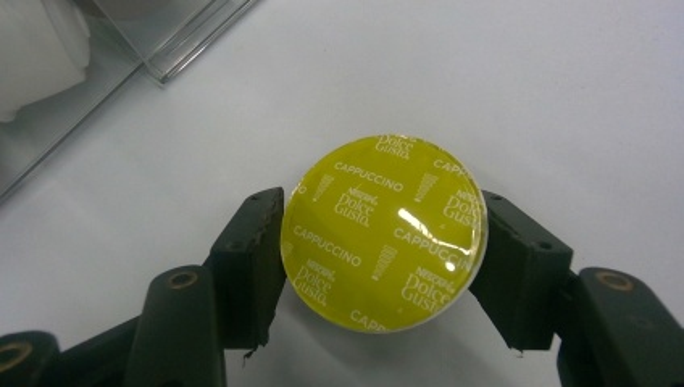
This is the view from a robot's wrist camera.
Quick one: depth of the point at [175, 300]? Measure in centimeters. 6.0cm
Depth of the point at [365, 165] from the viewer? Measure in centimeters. 8.6cm
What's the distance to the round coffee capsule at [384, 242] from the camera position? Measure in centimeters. 7.9cm
